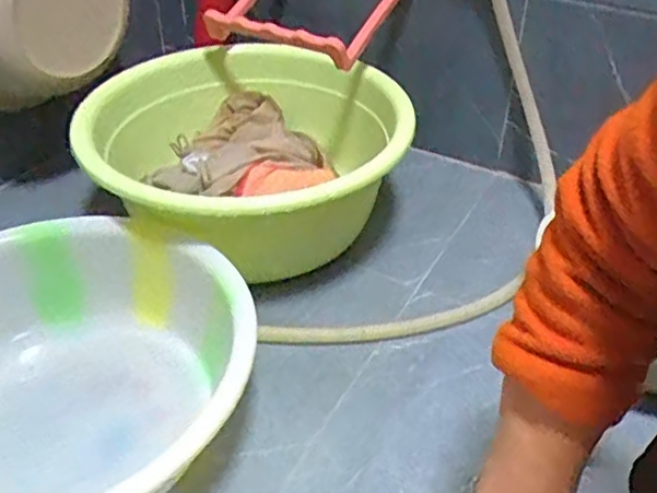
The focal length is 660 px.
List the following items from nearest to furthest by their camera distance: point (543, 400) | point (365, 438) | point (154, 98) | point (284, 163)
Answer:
point (543, 400)
point (365, 438)
point (284, 163)
point (154, 98)

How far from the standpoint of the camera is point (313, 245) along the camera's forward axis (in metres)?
0.835

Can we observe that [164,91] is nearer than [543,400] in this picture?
No

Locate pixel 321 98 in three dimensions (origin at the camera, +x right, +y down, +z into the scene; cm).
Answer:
(-1.0, -22.7, 101.0)

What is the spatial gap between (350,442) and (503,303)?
9.74 inches

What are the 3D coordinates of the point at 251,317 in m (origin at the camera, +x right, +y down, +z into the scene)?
(-0.068, 0.064, 0.610)

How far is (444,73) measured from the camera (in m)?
0.967

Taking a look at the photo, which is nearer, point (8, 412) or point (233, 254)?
point (8, 412)

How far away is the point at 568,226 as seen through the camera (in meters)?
0.373

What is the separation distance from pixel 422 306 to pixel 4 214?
1.977 ft

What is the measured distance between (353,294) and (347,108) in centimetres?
29.6

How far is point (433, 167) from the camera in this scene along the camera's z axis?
38.86 inches

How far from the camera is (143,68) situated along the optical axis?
902 millimetres

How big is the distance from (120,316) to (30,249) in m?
0.116

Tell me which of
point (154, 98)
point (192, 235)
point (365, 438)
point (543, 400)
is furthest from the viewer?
point (154, 98)

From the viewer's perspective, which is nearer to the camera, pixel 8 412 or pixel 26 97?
pixel 8 412

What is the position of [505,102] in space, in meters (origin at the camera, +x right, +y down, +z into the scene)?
(0.269, -0.219, 0.975)

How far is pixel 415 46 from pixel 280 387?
0.549 m

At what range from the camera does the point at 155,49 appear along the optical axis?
1.195 m

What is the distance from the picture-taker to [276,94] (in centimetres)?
98.1

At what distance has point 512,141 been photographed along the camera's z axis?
3.228 feet

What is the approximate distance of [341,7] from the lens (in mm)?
1031

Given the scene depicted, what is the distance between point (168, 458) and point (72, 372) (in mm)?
248
